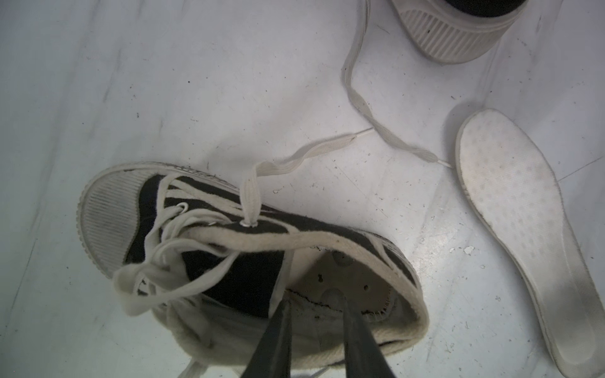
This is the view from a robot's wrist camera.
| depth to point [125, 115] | 6.8 in |
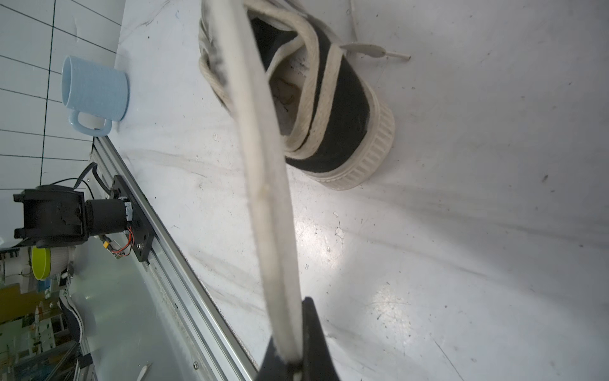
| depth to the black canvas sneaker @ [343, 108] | 4.8 in |
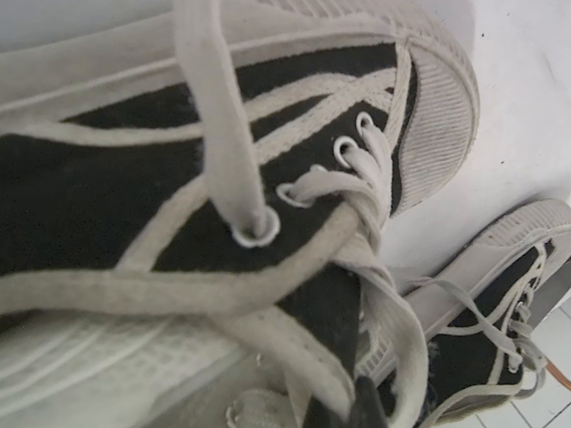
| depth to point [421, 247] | 11.7 in |
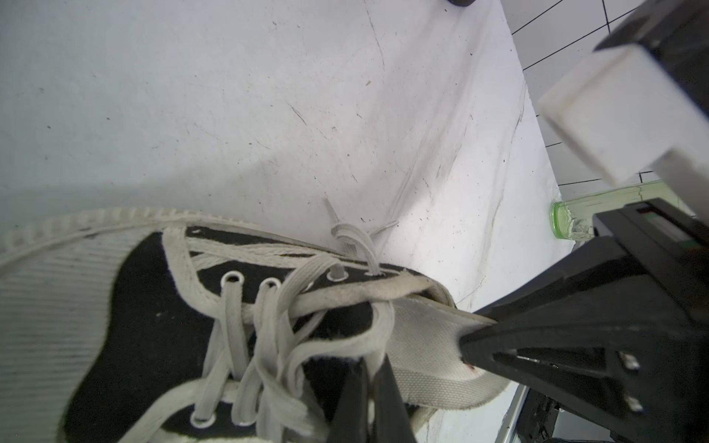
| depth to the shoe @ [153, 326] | 3.6 in |
